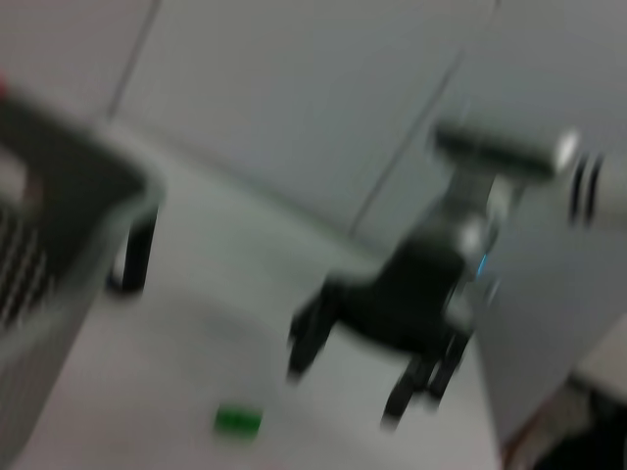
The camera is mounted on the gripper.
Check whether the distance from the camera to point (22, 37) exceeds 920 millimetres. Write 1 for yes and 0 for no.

0

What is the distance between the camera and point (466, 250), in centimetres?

40.5 centimetres from the camera.

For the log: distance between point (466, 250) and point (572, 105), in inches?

Straight line: 19.3 inches.

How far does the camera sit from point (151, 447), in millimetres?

387 millimetres or so.

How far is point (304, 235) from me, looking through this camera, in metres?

I'd estimate 0.813 metres.

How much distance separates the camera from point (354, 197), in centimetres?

Depth: 87.6 centimetres.

